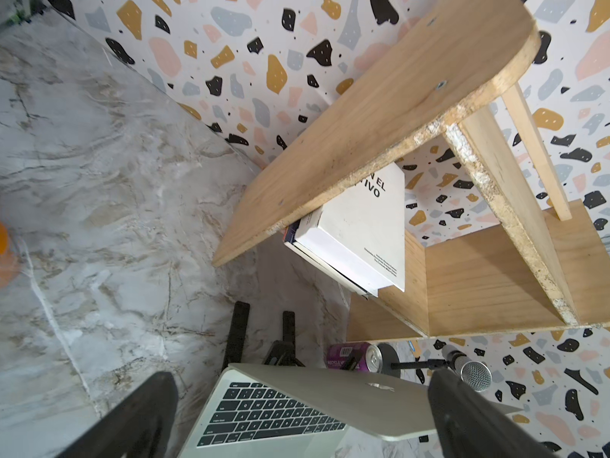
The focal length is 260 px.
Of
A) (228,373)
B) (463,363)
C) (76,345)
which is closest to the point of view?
(228,373)

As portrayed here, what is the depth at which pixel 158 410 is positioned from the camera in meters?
0.078

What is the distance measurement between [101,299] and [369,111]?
1.386 ft

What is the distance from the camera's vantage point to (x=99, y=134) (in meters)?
0.428

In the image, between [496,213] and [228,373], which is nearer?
[496,213]

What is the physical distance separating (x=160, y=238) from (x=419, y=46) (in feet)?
1.455

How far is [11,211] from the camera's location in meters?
0.331

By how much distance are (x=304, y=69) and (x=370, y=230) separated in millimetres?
314

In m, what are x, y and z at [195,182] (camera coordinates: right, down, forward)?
(-0.215, -0.084, 0.510)

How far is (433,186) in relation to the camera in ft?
2.051

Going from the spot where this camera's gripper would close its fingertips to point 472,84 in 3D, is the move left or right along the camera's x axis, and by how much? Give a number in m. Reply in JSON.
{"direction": "right", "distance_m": 0.112}

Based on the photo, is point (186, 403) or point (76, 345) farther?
point (186, 403)

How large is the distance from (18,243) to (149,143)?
0.236 meters

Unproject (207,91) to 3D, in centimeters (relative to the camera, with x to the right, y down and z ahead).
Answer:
(-19.7, -26.0, 53.0)

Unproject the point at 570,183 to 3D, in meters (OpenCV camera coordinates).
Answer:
(0.555, -0.090, 0.538)

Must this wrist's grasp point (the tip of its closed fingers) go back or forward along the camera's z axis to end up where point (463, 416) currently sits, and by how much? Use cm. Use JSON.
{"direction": "back", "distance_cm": 1.8}

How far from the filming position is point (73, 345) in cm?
32.5

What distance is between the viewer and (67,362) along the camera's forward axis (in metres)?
0.316

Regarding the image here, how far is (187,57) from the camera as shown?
19.14 inches

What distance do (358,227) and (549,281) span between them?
0.222 meters

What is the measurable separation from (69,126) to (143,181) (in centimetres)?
12.1

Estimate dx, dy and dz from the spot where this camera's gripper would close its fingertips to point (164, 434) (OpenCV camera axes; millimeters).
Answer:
(-47, 9, -11)

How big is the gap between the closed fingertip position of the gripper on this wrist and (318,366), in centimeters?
52.1

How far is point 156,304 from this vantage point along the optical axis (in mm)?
399

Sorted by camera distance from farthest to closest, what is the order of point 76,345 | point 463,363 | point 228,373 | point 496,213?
point 463,363 > point 76,345 > point 228,373 > point 496,213

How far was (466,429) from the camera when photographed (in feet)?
0.241

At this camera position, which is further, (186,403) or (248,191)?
(248,191)
